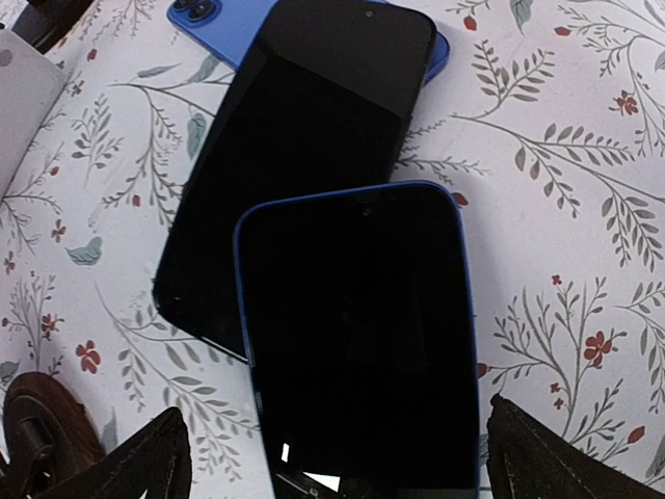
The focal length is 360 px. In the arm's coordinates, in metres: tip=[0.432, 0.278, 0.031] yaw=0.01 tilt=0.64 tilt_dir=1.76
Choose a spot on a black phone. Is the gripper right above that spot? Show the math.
Black phone: pixel (313, 120)
Spot straight below the gripper: (341, 420)
Error right in the image ≈ -0.007 m
Error up in the image ≈ 0.100 m
Image right, in the arm's axes = (cos(yaw), sin(yaw)) = (cos(0.01), sin(0.01)) = (1.000, 0.010)
Image up, in the arm's axes = (-sin(yaw), cos(yaw)) = (-0.010, 1.000)
Move = error right × image right + error up × image up = -0.007 × (1.000, 0.010) + 0.100 × (-0.010, 1.000) = (-0.008, 0.100) m
Goal = tip + move = (0.432, 0.278) + (-0.008, 0.100) = (0.424, 0.378) m
Distance to move = √((-0.008)² + 0.100²) = 0.100 m
Lined up (within 0.02 m)? 0.100 ≥ 0.02, so no
